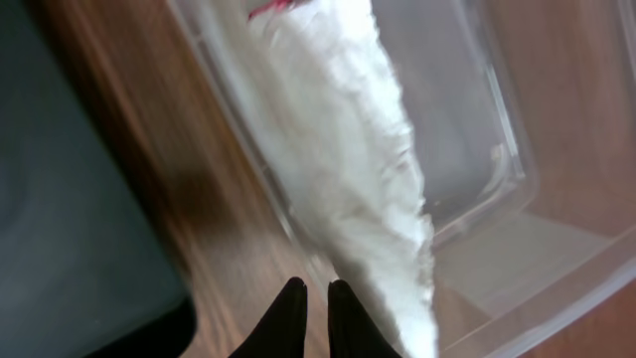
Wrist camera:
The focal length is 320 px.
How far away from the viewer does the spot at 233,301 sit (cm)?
20.9 cm
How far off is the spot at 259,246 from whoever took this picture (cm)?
21.1 cm
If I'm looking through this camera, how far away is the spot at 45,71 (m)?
0.170 m
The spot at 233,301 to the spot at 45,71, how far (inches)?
6.6 in
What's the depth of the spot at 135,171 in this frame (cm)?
18.7 cm
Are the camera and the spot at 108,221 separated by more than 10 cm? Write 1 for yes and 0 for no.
1
